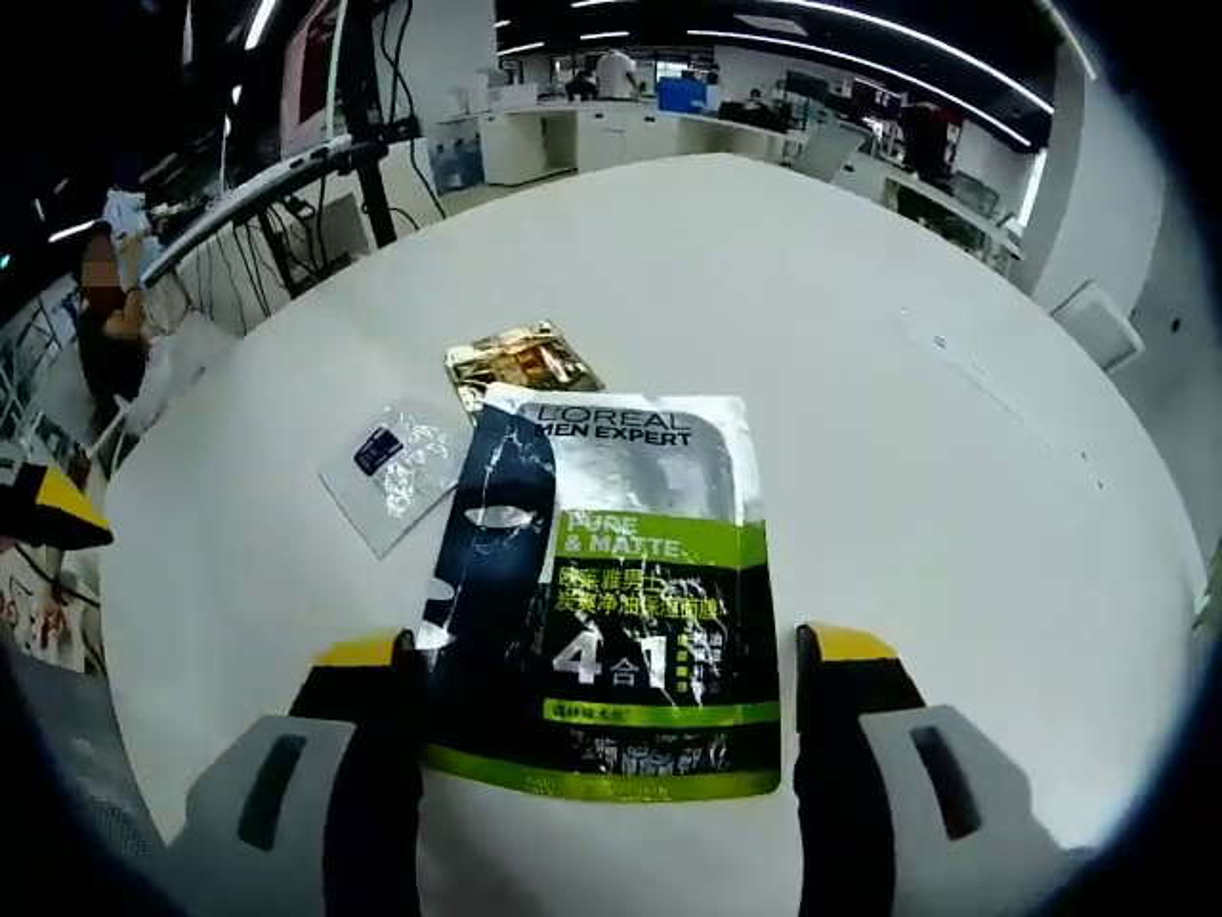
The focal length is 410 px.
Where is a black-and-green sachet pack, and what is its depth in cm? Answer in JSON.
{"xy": [602, 595], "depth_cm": 12.6}
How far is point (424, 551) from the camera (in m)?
0.140
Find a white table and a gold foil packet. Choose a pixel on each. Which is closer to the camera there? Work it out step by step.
White table: pixel (900, 230), depth ≈ 44.2 cm
Gold foil packet: pixel (512, 360), depth ≈ 20.4 cm
Compare the depths: 20.4 < 44.2
Closer to the camera: gold foil packet
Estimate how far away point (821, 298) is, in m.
0.258
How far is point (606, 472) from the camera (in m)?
0.156
